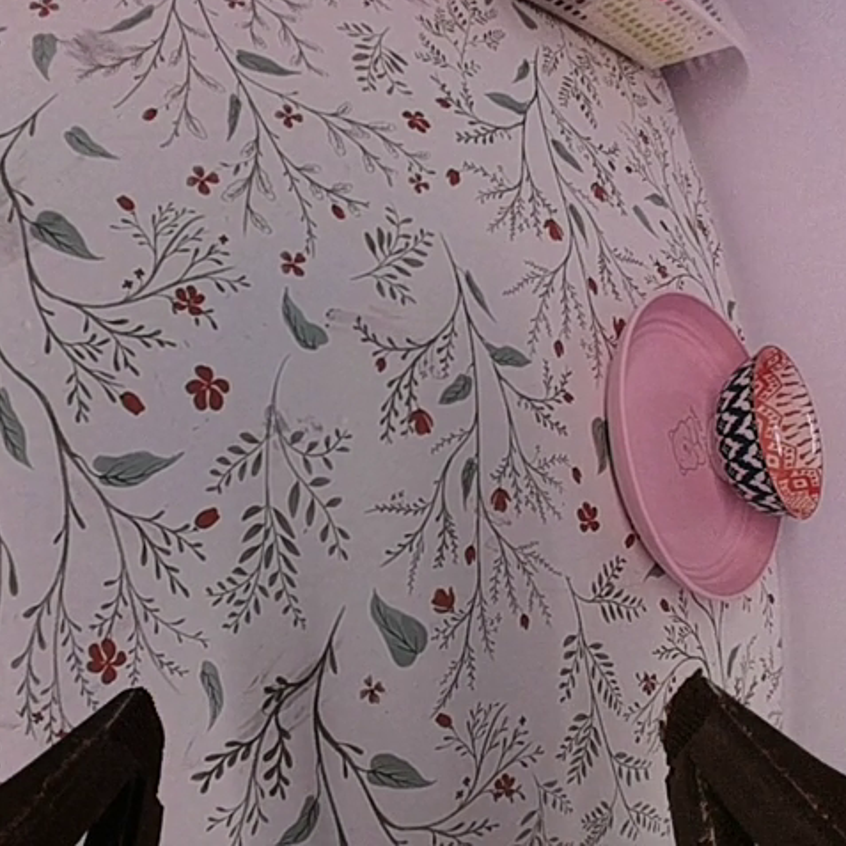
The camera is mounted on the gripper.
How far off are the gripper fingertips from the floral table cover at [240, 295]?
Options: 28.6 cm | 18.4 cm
18.4 cm
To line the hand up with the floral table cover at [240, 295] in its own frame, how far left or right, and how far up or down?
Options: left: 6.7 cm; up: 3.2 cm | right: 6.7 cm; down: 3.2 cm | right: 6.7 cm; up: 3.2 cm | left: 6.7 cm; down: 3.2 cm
left: 6.7 cm; up: 3.2 cm
